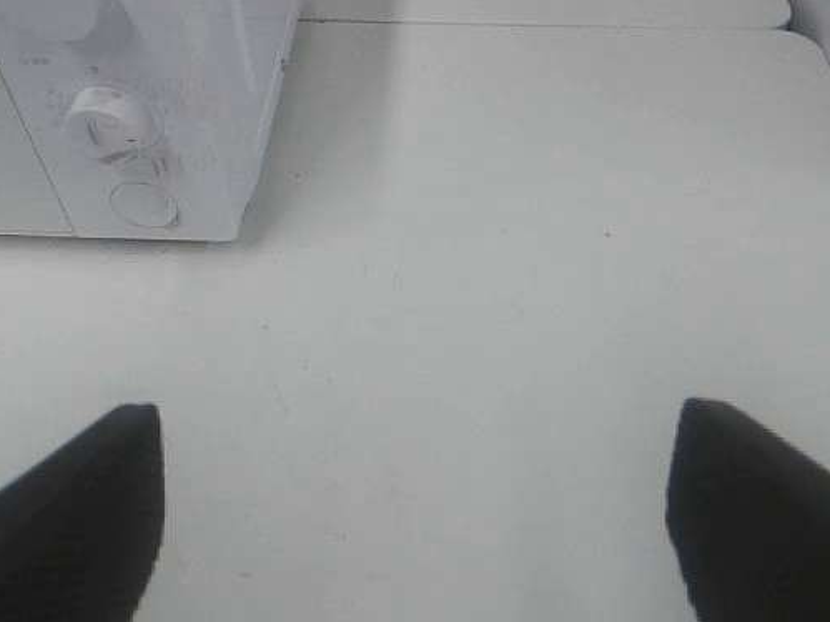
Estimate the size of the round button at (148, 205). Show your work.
True span: about 3.5 cm
Endpoints: (112, 205), (177, 205)
Span in pixels = 177 - 112 = 65 px
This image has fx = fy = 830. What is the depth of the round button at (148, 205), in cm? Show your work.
Distance = focal length * true span / span in pixels = 830 * 3.5 / 65 = 44.7 cm
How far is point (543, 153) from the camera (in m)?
0.55
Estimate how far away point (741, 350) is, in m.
0.44
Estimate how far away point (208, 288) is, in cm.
47.2
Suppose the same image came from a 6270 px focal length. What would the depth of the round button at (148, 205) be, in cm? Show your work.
Distance = focal length * true span / span in pixels = 6270 * 3.5 / 65 = 337.6 cm
